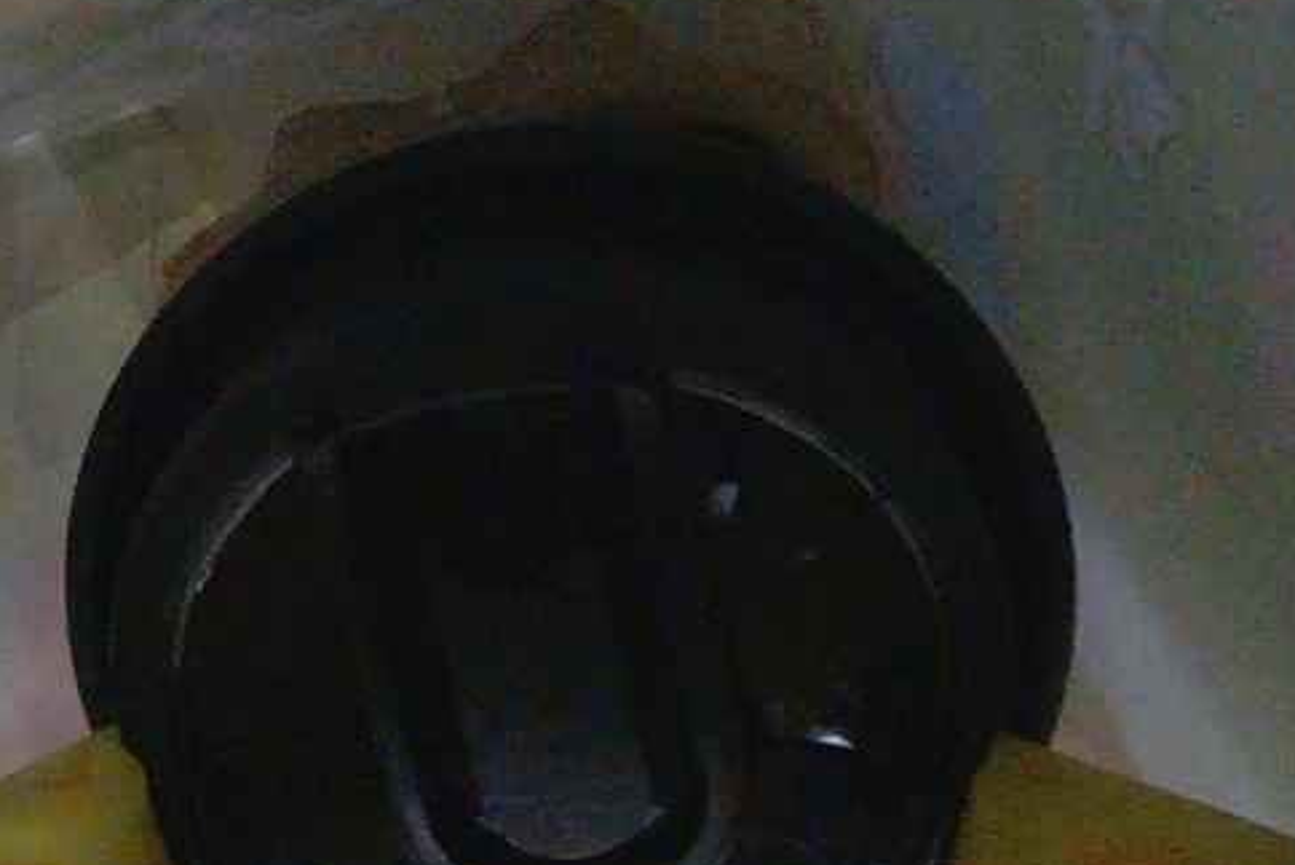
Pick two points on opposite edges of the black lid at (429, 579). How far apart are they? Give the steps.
Physical size ≈ 6.2 cm
Edges: (119, 579), (1004, 579)
Size in pixels = 1004 - 119 = 885 px
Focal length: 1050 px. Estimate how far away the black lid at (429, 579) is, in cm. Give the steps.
Distance = focal length * physical size / size in pixels = 1050 * 6.2 / 885 = 7.4 cm
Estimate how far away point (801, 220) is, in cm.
7.3
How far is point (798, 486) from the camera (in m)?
0.07
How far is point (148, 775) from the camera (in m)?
0.08
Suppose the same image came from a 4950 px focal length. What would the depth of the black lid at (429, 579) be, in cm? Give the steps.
Distance = focal length * physical size / size in pixels = 4950 * 6.2 / 885 = 34.7 cm
